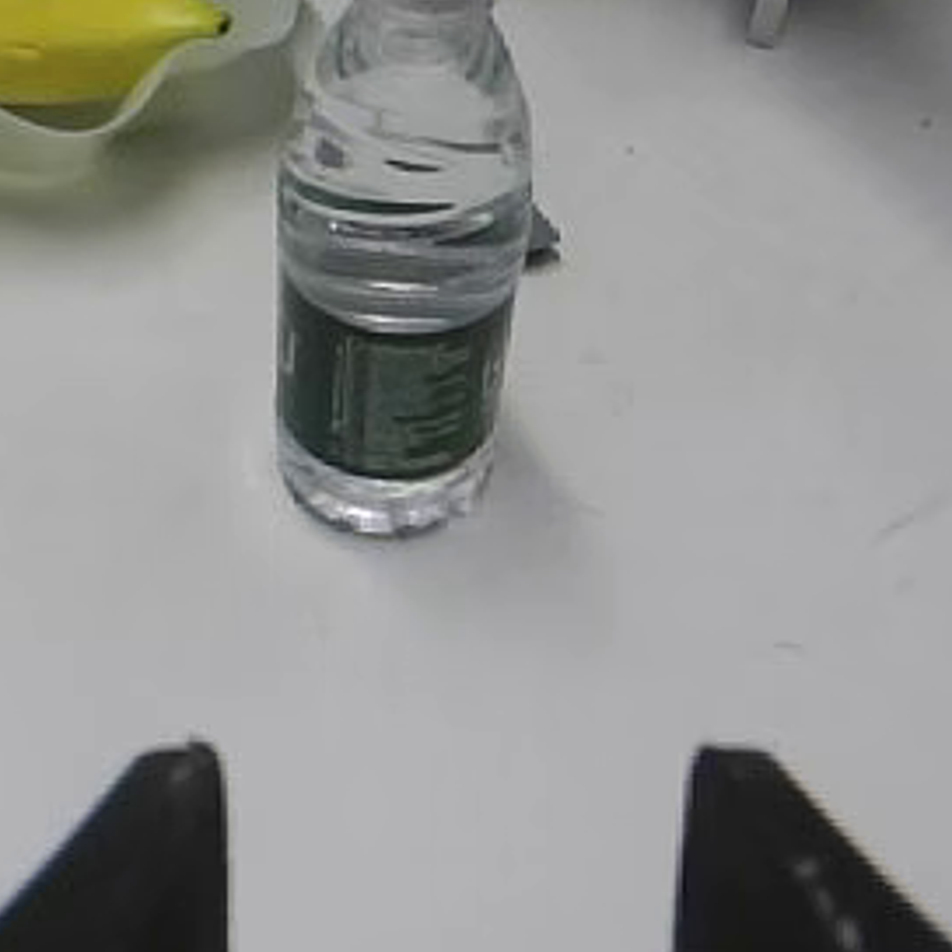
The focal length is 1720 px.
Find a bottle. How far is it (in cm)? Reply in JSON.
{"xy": [404, 176], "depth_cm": 36.9}
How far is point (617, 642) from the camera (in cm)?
43.5
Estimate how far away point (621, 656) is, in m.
0.433
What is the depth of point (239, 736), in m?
0.409
